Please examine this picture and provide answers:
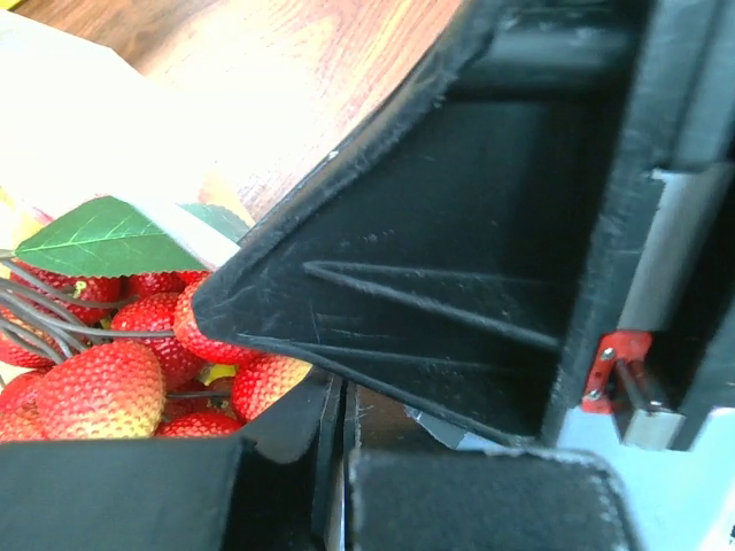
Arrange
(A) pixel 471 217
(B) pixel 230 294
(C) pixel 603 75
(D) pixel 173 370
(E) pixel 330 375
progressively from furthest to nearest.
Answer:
(D) pixel 173 370
(E) pixel 330 375
(B) pixel 230 294
(A) pixel 471 217
(C) pixel 603 75

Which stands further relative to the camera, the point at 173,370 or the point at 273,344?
the point at 173,370

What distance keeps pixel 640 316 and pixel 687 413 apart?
16 mm

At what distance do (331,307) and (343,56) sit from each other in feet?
1.106

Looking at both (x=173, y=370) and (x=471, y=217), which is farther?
(x=173, y=370)

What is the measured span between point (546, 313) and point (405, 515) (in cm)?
4.6

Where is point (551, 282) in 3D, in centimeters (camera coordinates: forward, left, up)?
(7.2, -2.9, -0.1)

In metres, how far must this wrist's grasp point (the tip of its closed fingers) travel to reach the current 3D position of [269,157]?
0.240

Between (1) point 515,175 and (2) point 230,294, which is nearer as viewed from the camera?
(1) point 515,175

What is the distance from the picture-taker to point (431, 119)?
6.2cm

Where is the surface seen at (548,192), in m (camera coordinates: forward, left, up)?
(0.066, -0.025, 0.013)

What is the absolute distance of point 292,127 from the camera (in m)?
0.350

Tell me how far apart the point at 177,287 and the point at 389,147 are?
0.458 feet

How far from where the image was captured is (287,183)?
0.349 m

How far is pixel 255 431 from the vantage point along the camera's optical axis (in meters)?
0.079

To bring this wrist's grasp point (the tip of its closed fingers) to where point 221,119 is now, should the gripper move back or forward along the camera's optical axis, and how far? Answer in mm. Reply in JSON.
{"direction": "forward", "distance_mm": 183}

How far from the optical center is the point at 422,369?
0.287ft

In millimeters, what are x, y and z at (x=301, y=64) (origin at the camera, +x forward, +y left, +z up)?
(353, 58, 170)

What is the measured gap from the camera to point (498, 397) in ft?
0.265

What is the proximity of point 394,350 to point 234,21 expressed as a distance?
13.37 inches

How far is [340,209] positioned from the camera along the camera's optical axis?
7.5 centimetres

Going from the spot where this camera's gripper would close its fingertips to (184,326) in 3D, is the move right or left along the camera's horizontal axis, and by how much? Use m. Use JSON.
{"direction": "left", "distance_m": 0.056}

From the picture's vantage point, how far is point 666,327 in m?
0.066

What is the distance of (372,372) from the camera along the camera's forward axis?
0.090 metres

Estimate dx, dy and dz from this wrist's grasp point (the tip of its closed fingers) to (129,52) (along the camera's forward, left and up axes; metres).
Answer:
(0.160, 0.163, 0.182)

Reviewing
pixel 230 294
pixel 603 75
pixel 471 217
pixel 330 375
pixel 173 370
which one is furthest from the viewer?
pixel 173 370
